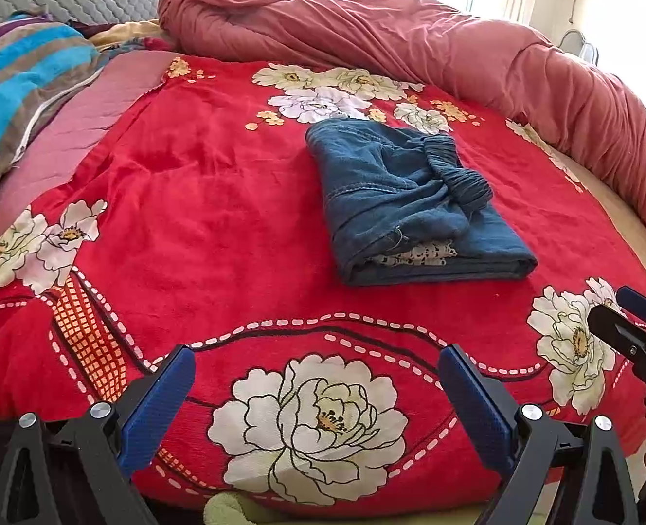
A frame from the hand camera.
- How far from the camera would you say pixel (220, 450) is?
- 0.117 m
- Is the camera closer to pixel (324, 111) than to pixel (127, 193)?
- no
- How far into the scene is pixel (346, 68), counting from the camera?
- 0.552 m
- Of pixel (209, 146) and pixel (449, 125), which has the smaller depth?
- pixel (209, 146)
- Estimate depth: pixel (468, 369).
- 0.086 m
